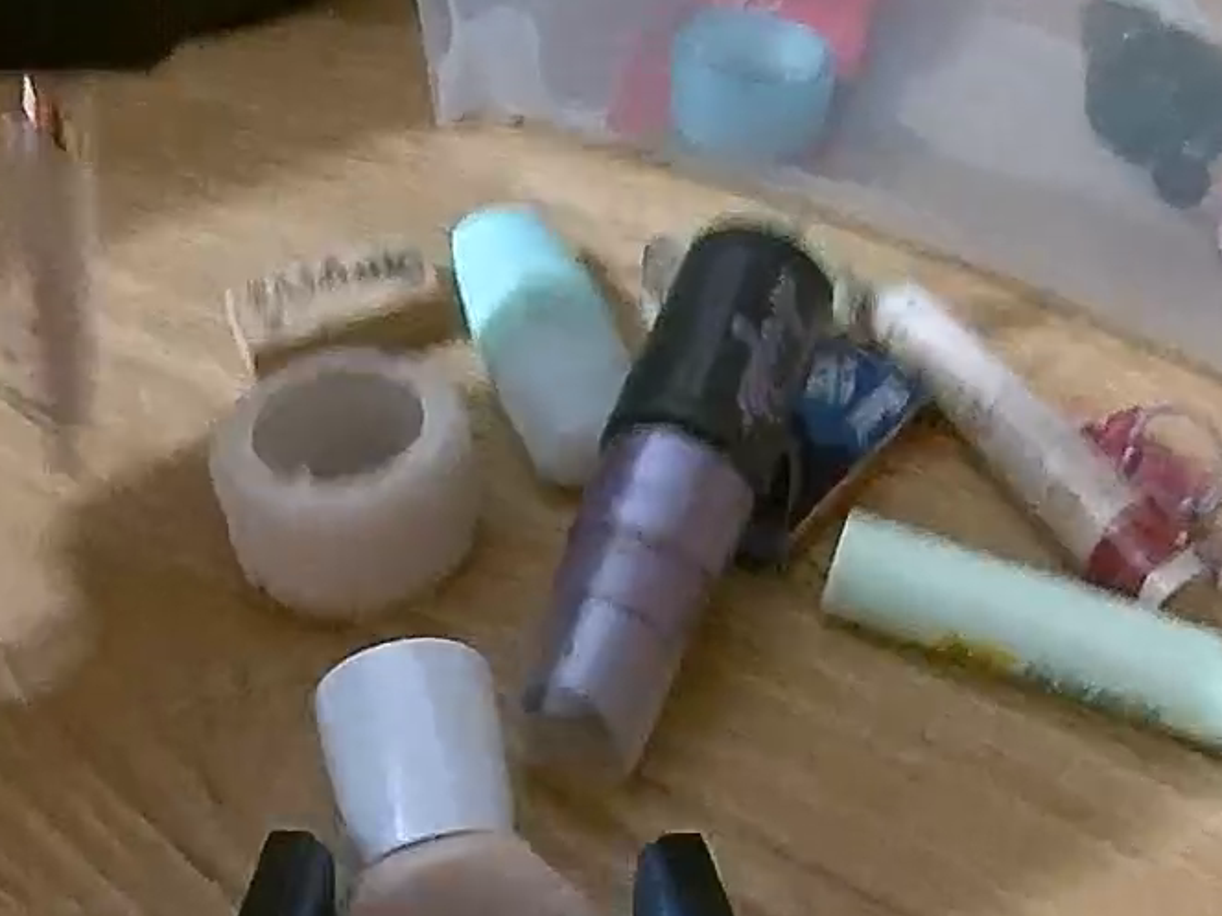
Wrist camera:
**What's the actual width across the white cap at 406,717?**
0.8 inches.

